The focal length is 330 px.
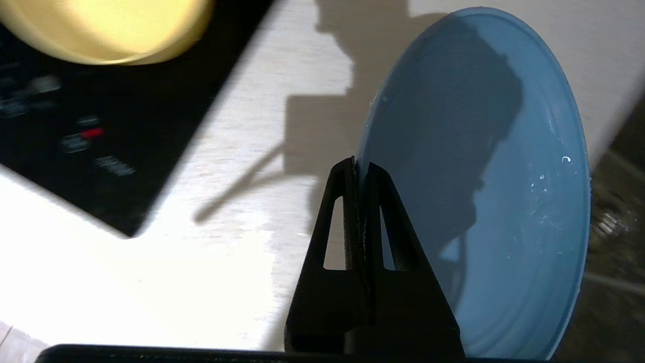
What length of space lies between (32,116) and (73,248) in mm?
100

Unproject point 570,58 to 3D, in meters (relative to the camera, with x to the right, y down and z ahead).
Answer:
(0.214, -0.106, 0.283)

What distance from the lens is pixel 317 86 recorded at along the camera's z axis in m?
0.259

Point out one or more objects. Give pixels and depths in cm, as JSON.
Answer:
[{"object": "yellow bowl", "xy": [105, 27], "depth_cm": 23.4}]

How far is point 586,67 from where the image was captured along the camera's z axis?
0.937 ft

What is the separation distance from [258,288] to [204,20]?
20.6 centimetres

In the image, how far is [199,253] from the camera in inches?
9.99

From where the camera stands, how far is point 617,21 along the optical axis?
288 millimetres

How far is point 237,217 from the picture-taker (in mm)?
256

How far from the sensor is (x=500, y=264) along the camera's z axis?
18.9 centimetres

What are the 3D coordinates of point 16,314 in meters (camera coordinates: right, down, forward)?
(-0.226, 0.098, 0.241)

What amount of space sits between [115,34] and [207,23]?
0.209 ft

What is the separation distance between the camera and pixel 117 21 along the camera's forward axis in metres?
0.234

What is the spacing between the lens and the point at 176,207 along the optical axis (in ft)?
0.824

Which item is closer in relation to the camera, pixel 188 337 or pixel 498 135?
pixel 498 135

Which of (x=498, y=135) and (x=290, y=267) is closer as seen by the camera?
(x=498, y=135)

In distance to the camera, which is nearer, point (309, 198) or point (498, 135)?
point (498, 135)

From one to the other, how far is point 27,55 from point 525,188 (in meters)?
0.348
